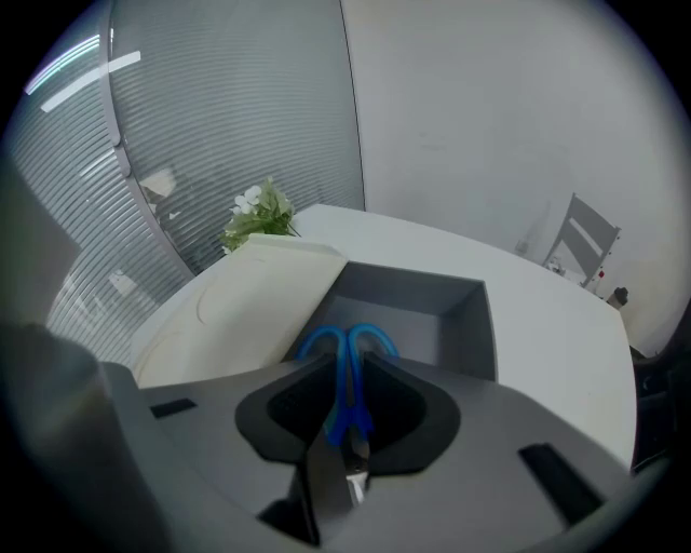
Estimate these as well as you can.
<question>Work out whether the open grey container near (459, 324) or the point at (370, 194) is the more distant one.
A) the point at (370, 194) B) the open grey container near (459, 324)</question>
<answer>A</answer>
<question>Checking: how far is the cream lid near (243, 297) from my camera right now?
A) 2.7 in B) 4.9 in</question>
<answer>B</answer>
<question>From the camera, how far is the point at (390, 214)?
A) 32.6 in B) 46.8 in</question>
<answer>B</answer>
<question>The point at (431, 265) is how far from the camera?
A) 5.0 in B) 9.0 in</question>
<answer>B</answer>
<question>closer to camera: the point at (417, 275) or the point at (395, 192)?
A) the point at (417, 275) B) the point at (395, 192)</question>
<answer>A</answer>
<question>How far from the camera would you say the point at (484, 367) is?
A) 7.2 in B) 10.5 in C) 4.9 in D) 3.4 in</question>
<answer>D</answer>
